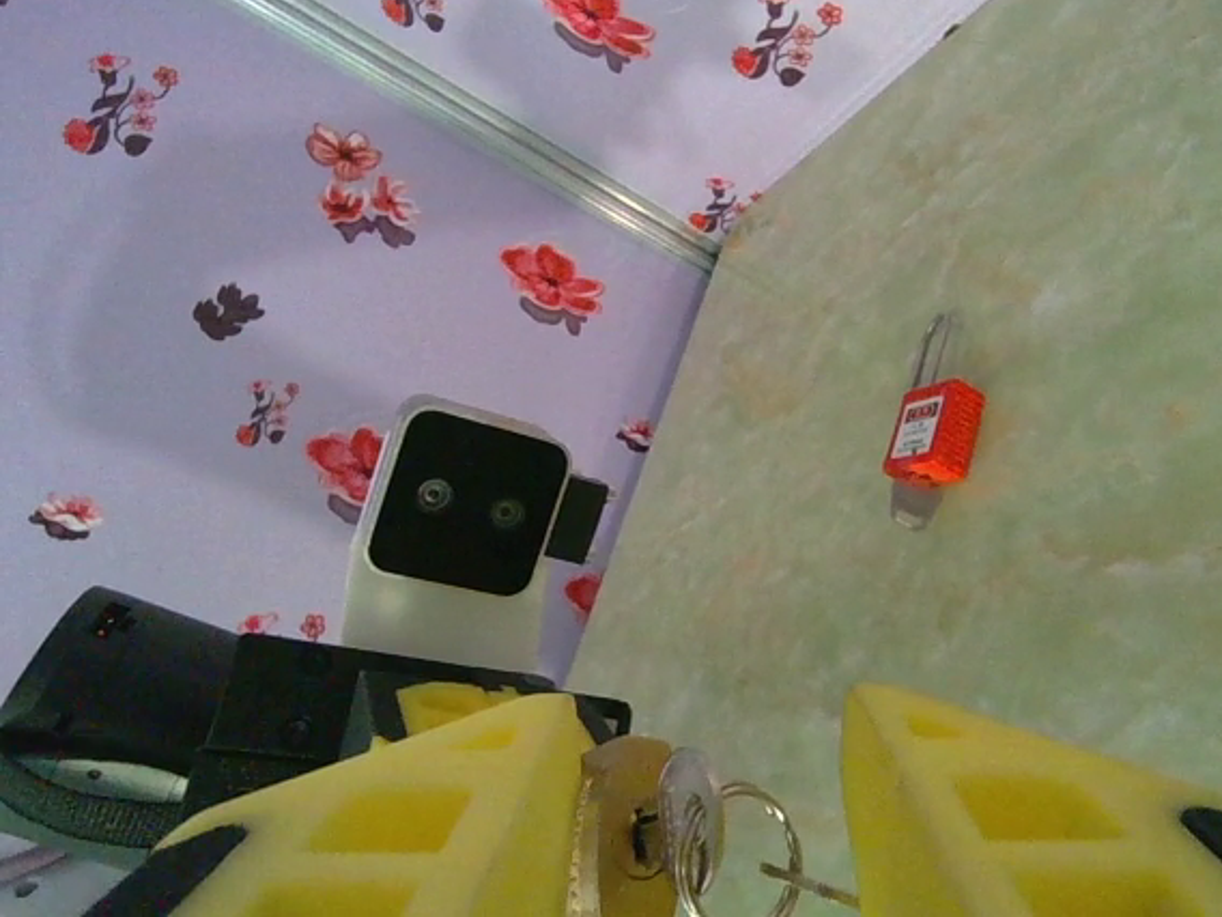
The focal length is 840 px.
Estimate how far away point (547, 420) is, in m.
0.867
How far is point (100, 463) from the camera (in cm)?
68.8
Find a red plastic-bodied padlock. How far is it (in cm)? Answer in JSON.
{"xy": [939, 412], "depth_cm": 39.3}
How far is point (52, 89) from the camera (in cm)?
73.4
